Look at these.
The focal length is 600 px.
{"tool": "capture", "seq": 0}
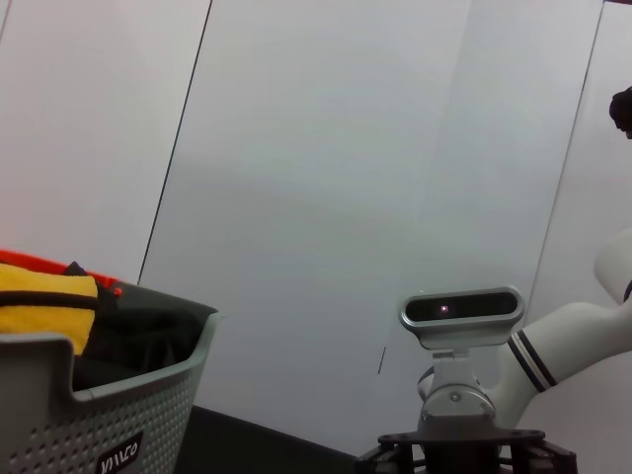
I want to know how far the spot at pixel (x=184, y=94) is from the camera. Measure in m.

0.927

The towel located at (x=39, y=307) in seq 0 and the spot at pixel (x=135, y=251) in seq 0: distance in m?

0.514

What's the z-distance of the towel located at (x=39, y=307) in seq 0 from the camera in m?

0.394

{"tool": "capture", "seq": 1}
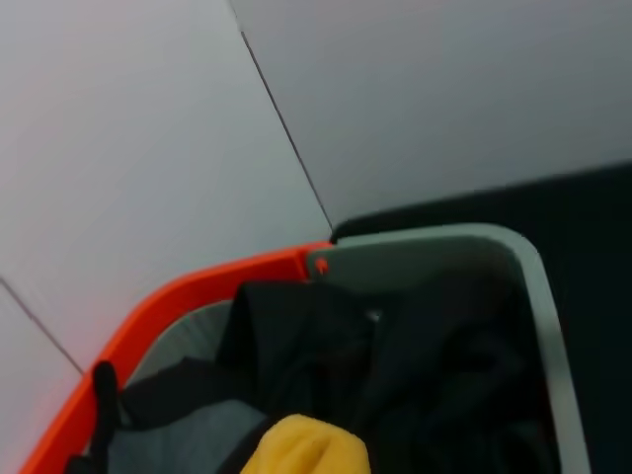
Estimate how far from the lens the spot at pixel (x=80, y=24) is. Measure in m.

0.410

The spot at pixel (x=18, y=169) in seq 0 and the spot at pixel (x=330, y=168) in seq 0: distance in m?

0.439

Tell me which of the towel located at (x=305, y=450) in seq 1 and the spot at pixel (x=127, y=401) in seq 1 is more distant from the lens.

spot at pixel (x=127, y=401) in seq 1

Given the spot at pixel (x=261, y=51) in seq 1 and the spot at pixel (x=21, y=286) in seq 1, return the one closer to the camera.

spot at pixel (x=21, y=286) in seq 1

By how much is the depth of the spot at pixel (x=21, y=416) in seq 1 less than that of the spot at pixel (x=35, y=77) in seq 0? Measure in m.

0.299

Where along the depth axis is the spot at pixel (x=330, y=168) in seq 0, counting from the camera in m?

0.911

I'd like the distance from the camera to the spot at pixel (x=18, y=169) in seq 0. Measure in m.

0.625

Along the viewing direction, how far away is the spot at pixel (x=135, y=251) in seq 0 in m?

0.900

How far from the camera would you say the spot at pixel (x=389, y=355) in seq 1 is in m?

0.290

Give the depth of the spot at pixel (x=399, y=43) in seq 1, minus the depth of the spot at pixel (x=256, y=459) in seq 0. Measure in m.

-0.212

